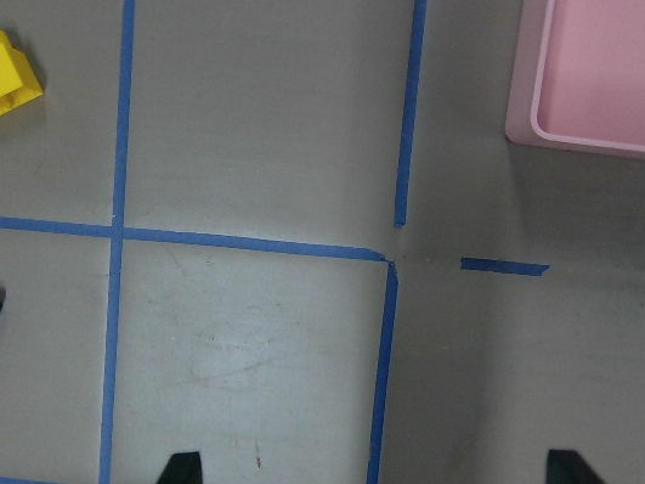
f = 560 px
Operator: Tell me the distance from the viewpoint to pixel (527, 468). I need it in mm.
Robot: 485 mm
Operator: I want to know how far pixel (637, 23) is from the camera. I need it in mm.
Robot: 447 mm
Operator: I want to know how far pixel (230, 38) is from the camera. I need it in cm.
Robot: 47.1 cm
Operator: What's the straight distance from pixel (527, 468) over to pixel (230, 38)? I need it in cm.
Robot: 44.7 cm
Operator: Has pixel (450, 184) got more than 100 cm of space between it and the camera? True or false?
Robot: false
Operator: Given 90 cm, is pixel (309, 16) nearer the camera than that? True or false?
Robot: true
